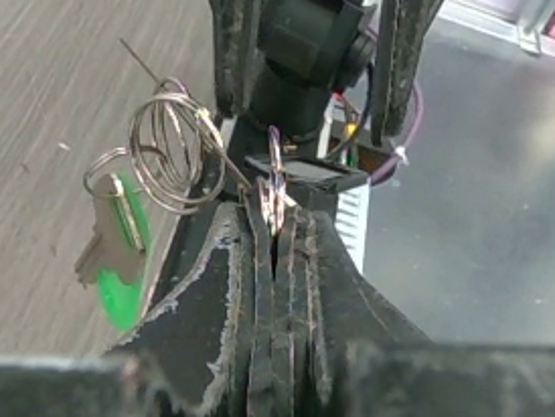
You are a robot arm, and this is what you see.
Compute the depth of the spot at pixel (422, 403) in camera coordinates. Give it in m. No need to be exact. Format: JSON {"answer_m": 0.04}
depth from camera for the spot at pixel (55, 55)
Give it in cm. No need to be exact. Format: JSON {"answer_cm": 64}
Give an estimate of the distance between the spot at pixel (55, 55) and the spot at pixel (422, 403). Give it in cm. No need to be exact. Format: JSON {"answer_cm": 64}
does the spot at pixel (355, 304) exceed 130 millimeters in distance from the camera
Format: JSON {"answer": false}
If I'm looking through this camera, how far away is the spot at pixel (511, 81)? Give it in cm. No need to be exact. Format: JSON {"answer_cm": 81}
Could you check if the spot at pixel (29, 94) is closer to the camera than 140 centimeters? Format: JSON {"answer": true}
